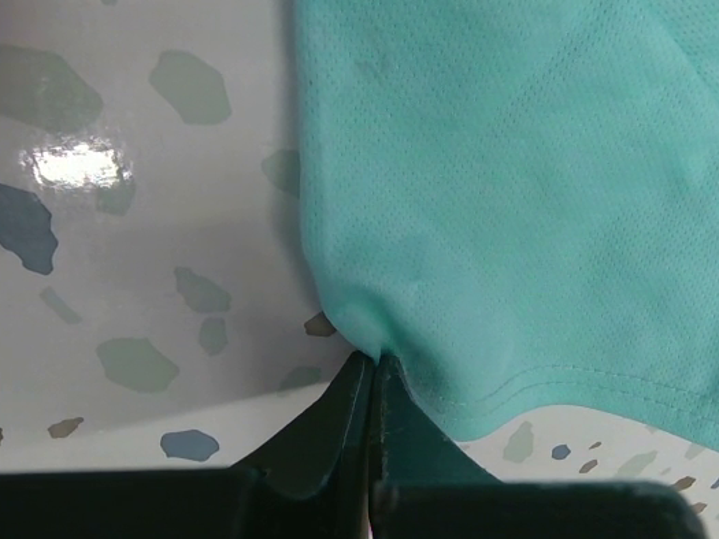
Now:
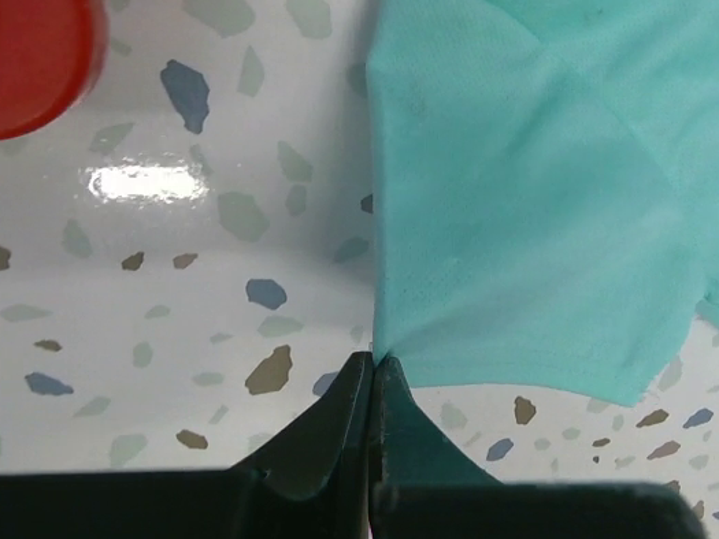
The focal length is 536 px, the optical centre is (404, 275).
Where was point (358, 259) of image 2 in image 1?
[308, 389]
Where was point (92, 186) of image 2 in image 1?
out of view
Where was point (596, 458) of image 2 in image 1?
hidden
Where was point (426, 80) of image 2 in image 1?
[381, 164]
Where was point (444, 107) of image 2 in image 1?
[410, 196]
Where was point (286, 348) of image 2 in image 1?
hidden
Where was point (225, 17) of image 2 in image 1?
[53, 107]
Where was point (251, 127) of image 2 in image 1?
[128, 255]
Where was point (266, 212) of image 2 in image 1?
[171, 356]
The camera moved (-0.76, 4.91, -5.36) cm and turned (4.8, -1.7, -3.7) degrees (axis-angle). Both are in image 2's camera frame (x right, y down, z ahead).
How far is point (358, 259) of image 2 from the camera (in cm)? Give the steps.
Same point in image 1: (308, 389)
Lens distortion: small
Corrected for the turn = (308, 389) rotated by (-4.8, 1.7, 3.7) degrees = (314, 430)
Disparity in y = 430 - 259 = 171 px
Pixels from centre = 430 - 275 = 155 px
Depth = (focal length * move down - pixels from centre * move ahead) / disparity = (536 * 4.91 - 155 * (-5.36)) / 171 = (2631.76 - (-830.8)) / 171 = 3462.56 / 171 = 20.2 cm
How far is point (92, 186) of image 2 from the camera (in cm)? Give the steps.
Same point in image 1: out of view, so can't triangulate
Depth ~ 16.8 cm
